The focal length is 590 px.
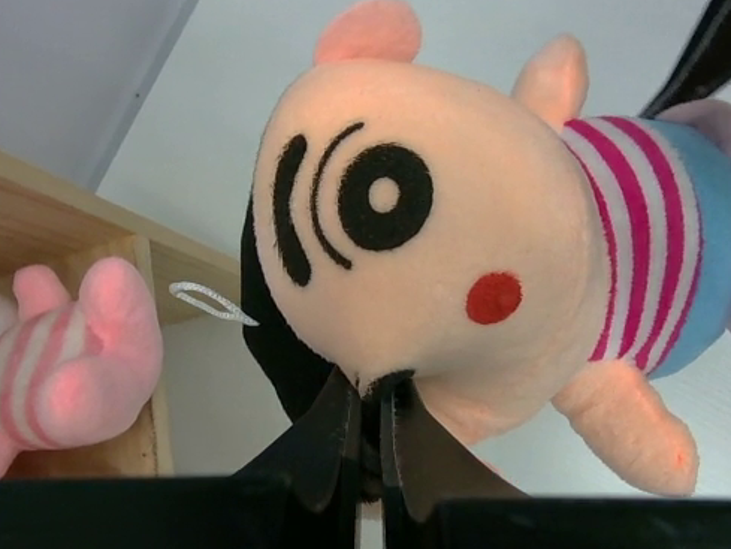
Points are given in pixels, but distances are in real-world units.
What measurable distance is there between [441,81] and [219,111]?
0.572 metres

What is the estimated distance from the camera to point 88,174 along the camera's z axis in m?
0.681

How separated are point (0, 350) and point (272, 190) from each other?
0.257 m

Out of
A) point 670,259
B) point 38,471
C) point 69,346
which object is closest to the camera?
point 670,259

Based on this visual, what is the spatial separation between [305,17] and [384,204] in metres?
0.589

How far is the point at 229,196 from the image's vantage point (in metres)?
0.613

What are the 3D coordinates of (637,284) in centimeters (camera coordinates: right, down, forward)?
(7.3, 0.3, 15.6)

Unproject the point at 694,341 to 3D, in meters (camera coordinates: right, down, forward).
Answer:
(0.098, 0.020, 0.172)

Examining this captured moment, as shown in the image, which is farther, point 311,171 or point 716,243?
point 716,243

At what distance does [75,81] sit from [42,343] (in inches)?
17.25

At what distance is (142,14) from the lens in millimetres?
665

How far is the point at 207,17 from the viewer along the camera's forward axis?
2.220 feet

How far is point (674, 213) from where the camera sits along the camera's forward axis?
157 millimetres

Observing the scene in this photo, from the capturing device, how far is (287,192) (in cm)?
11.2

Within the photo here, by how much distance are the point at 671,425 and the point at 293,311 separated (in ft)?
0.369

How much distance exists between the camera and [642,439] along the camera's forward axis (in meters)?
0.157

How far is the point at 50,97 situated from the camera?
614 millimetres

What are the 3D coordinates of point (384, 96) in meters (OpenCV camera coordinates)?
(0.004, -0.033, 0.112)

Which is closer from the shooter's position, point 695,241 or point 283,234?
point 283,234

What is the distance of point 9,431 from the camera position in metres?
0.284

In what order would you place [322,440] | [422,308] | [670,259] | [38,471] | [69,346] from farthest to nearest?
1. [38,471]
2. [69,346]
3. [670,259]
4. [422,308]
5. [322,440]

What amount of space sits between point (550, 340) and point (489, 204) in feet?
0.132

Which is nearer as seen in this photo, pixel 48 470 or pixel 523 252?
pixel 523 252
